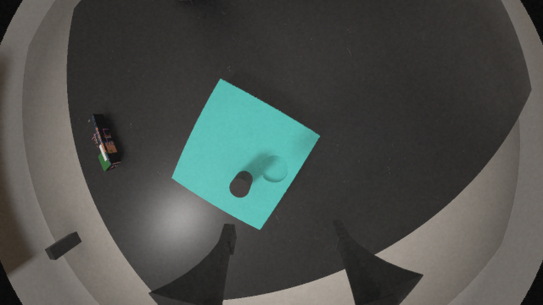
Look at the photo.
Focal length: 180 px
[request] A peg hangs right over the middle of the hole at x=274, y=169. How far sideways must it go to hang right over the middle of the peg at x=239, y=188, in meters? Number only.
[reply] 0.035
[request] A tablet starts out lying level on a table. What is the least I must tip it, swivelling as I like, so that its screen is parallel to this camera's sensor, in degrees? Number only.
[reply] 8
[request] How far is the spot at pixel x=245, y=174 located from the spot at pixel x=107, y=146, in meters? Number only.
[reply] 0.227
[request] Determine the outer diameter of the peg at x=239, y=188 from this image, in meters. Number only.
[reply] 0.019
